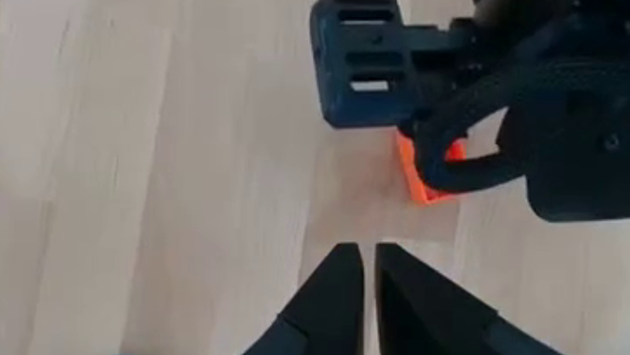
measured depth of the point at 98,340 - 31cm
distance from camera to the point at 185,288 - 32cm
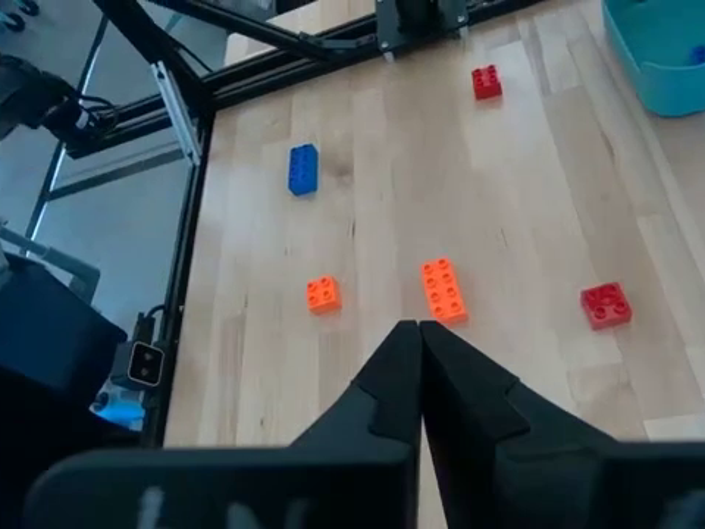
measured depth of the point at 35,334 - 114cm
distance from camera to the point at 646,33 - 53cm
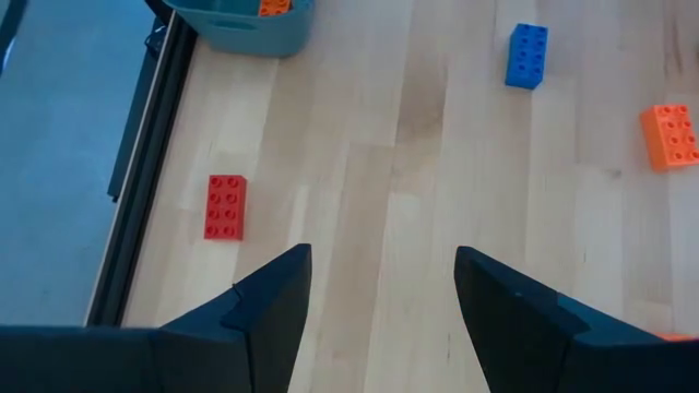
measured depth of the point at 210,162 - 38cm
distance from camera to the point at 682,124 - 35cm
